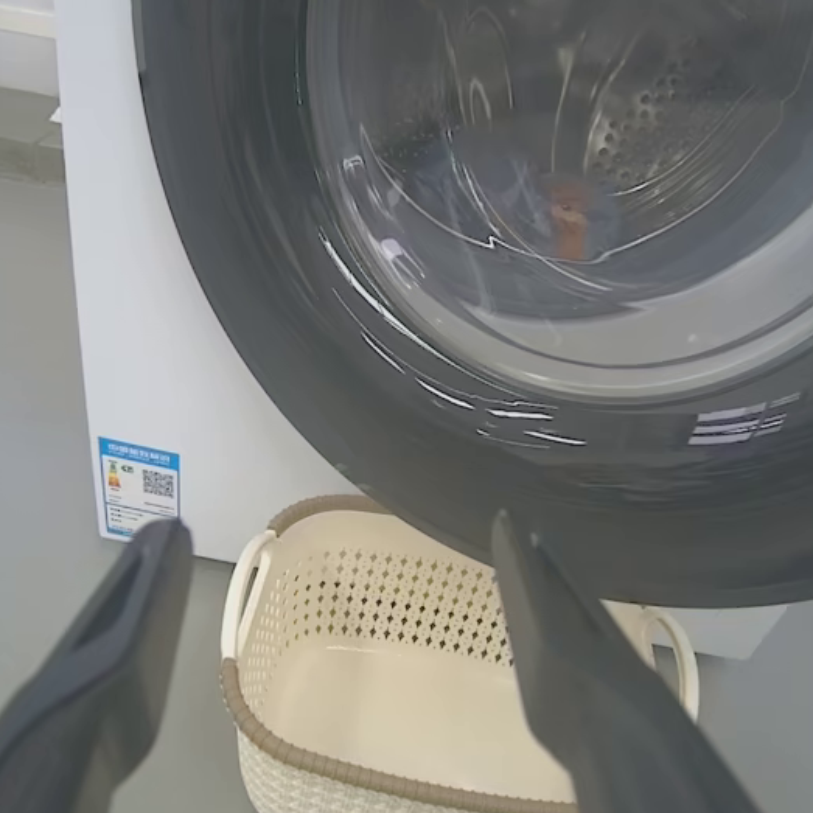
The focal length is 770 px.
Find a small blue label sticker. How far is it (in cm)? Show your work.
Position in the image: (139, 468)
Endpoints: (101, 488), (179, 488)
Span in pixels = 179 - 101 = 78 px
Real span ≈ 6.3 cm
Depth = focal length × real span / span in pixels = 770 × 6.3 / 78 = 62.2 cm
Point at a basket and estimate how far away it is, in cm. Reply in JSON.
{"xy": [359, 732], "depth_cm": 54.7}
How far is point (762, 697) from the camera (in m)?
0.61
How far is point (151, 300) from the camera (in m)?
0.50
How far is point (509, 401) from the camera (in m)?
0.45
